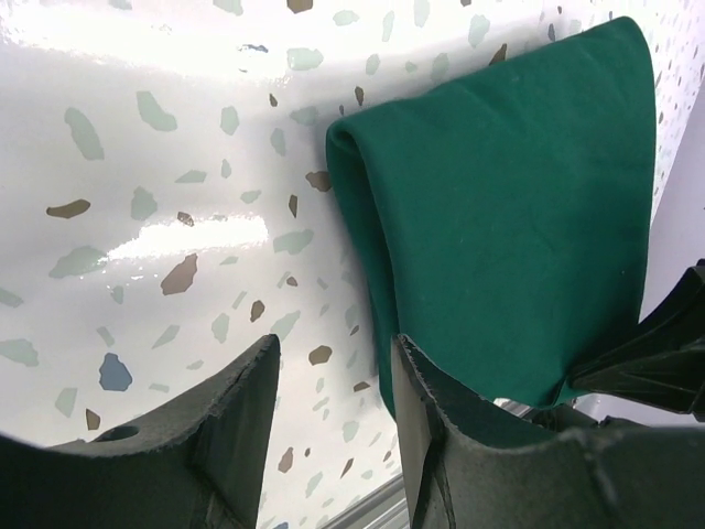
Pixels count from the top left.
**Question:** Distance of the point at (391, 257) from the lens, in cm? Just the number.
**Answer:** 23.4

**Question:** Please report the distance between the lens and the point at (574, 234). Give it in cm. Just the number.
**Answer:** 32.2

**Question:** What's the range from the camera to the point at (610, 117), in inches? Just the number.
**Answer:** 12.4

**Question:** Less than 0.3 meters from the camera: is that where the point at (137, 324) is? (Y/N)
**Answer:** Y.

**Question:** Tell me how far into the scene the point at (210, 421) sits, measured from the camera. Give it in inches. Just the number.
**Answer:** 3.1

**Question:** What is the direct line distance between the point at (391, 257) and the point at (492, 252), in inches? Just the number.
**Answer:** 3.1

